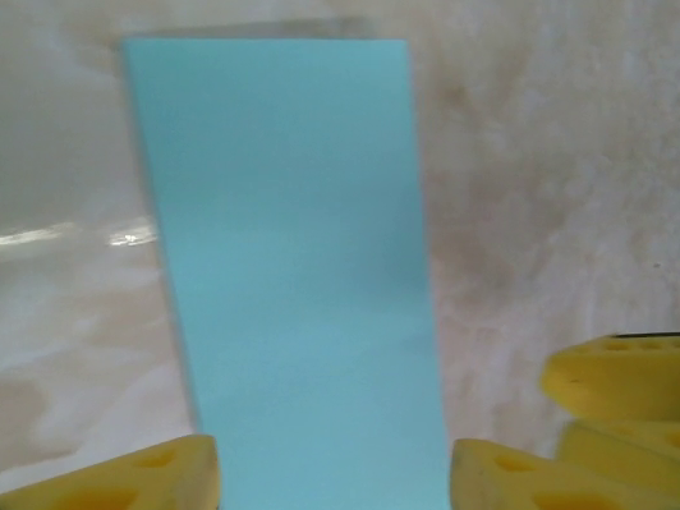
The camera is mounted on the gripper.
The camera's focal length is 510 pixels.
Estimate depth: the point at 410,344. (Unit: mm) About 223 mm.
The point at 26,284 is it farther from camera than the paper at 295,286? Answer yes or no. No.
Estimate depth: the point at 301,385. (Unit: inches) About 7.3 in.
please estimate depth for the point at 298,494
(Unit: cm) About 18.7 cm.
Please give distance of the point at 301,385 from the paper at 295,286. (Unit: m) About 0.037 m.
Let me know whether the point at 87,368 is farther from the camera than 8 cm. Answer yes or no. Yes.
